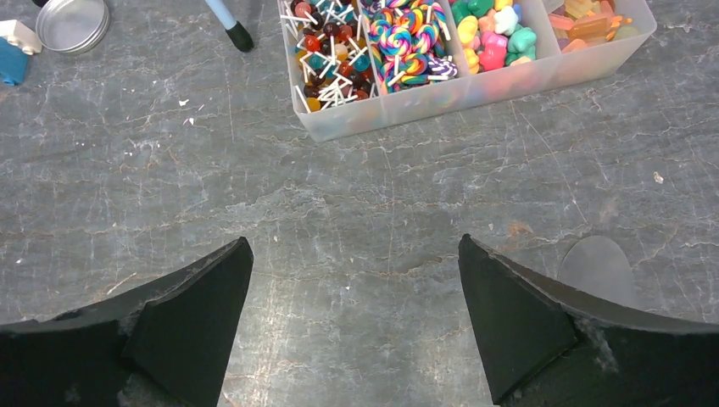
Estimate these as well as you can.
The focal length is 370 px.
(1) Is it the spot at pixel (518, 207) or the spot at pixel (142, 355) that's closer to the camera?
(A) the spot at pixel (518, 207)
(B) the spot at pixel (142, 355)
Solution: B
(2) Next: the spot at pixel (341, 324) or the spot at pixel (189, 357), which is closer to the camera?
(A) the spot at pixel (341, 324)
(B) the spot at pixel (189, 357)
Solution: B
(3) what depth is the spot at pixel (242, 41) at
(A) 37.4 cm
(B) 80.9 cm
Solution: A
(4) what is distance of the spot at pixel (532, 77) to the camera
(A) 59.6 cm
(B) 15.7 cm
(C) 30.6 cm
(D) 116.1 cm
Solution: C
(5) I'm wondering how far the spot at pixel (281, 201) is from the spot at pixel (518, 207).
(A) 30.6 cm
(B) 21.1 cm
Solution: B
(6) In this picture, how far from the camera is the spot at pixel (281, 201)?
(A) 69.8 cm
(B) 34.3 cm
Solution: B
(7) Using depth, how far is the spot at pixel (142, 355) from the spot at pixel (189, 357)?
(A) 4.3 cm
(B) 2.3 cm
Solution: B
